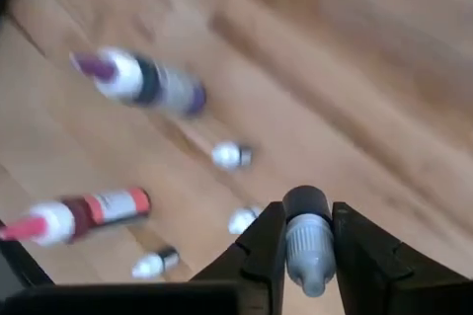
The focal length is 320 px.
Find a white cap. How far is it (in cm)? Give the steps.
Position in the image: (231, 155)
Opposite edges: (231, 142), (231, 169)
Span in pixels = 169 - 142 = 27 px
Real span ≈ 2.1 cm
Depth = focal length * real span / span in pixels = 320 * 2.1 / 27 = 24.9 cm
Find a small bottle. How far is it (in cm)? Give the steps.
Position in the image: (58, 221)
Opposite edges: (67, 198), (77, 239)
Span in pixels = sqrt((77 - 67)^2 + (239 - 198)^2) = 42 px
Real span ≈ 3.2 cm
Depth = focal length * real span / span in pixels = 320 * 3.2 / 42 = 24.4 cm
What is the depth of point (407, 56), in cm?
24.2
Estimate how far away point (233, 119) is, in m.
0.284
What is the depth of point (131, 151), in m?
0.314
